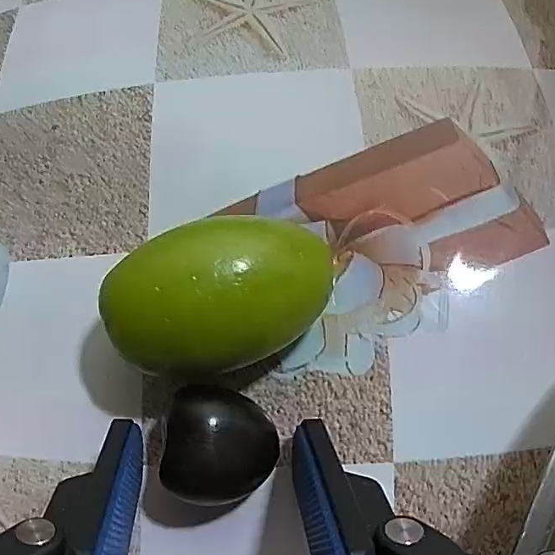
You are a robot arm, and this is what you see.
Operator: For my lab report, what is the width of the green fruit at (216,294)? I need it in m.
Robot: 0.035
Operator: Okay, and how long is the green fruit at (216,294)? I need it in m.
Robot: 0.055
